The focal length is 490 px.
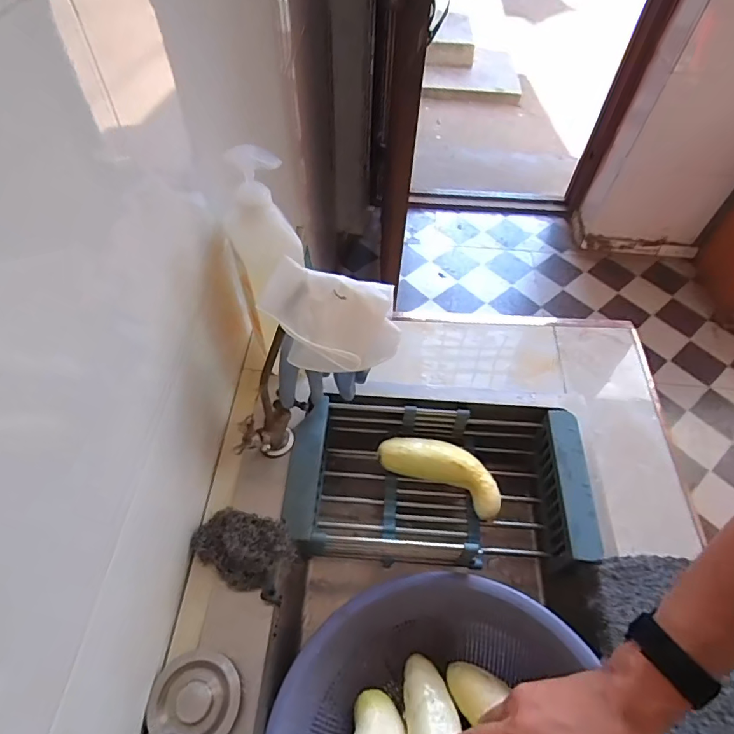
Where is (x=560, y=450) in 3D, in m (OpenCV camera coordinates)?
(0.246, 0.107, 0.618)

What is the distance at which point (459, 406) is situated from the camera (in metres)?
0.66

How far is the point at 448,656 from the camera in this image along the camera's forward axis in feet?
2.05

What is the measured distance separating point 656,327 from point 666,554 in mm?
1389

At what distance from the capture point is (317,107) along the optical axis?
156.0 cm

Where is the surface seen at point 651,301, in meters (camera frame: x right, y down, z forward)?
(1.024, -0.235, 1.747)

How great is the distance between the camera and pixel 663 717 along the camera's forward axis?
0.35 m

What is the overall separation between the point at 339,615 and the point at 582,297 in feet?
4.95

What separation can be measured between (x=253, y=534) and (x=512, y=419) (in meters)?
0.37

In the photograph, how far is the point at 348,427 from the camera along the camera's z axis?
70.4cm

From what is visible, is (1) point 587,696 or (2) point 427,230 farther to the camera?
(2) point 427,230

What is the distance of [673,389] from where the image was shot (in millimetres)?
1559

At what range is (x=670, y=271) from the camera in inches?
73.28

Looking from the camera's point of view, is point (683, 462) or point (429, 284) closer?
point (683, 462)

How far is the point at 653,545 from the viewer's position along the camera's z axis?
1.819ft

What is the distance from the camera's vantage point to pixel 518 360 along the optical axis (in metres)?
0.71

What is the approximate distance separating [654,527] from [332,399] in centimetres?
42.0

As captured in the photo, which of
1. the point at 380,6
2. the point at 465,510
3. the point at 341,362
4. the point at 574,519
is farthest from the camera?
the point at 380,6

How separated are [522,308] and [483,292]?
0.489ft

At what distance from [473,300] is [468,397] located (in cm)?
108.3

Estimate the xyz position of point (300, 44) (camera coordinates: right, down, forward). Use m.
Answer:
(-0.191, -0.925, 1.394)

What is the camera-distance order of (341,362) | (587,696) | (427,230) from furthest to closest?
1. (427,230)
2. (341,362)
3. (587,696)

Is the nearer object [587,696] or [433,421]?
[587,696]
